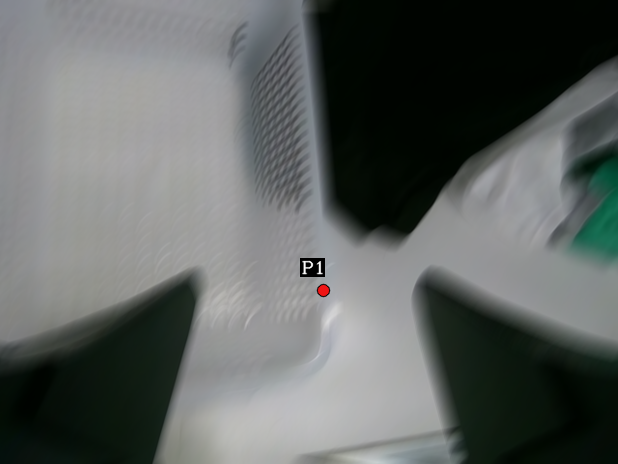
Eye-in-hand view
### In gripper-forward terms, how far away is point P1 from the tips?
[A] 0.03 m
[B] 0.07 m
[B]

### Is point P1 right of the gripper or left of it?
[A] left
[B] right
[B]

